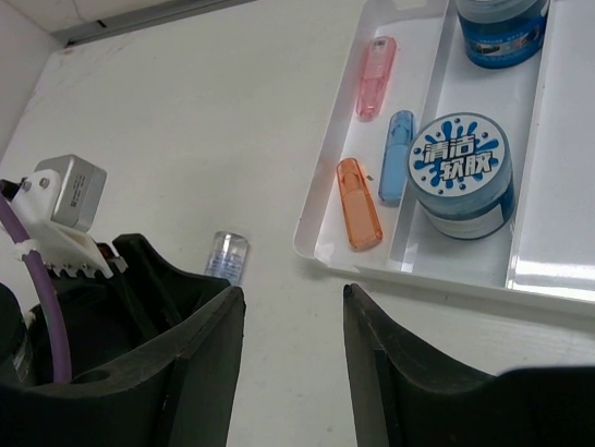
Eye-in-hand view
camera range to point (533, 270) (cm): 28.6
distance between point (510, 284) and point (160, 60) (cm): 53.6
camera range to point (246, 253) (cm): 41.0
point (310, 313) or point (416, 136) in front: point (416, 136)
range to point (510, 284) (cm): 28.0
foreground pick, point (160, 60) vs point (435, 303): point (435, 303)
